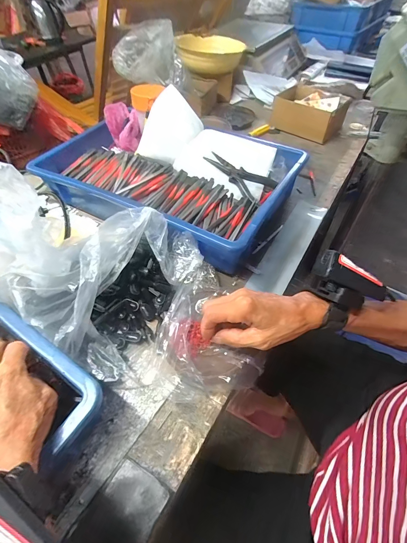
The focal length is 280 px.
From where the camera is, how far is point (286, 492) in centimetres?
39.8

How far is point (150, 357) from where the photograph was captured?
34.8 cm

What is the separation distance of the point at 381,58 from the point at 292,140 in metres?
0.265

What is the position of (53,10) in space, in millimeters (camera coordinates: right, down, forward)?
(-815, -1420, 1531)

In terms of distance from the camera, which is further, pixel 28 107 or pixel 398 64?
pixel 28 107

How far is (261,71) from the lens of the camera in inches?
32.65

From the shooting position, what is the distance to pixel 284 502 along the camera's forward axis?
1.279ft

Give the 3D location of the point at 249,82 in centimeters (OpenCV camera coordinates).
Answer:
(12.7, -52.2, 77.7)

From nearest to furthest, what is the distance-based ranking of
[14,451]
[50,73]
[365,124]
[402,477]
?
[14,451], [402,477], [365,124], [50,73]

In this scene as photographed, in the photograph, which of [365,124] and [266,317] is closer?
[266,317]

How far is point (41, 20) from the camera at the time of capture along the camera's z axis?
1.535 meters

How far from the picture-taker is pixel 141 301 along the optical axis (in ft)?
1.254

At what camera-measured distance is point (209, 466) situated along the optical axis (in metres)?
0.429

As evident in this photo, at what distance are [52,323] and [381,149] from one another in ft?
2.173

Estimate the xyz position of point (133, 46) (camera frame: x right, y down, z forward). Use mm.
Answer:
(-161, -513, 643)

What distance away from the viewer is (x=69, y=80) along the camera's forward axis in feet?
6.884

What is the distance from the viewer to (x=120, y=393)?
32.6cm

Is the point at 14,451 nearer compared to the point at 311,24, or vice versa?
the point at 14,451

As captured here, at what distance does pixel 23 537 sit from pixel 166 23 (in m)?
0.868

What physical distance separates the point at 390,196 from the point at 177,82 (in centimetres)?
141.4

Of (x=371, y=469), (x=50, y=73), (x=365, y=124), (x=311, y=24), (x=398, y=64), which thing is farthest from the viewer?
(x=50, y=73)

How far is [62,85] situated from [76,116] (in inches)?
51.88

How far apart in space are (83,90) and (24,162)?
167.6cm
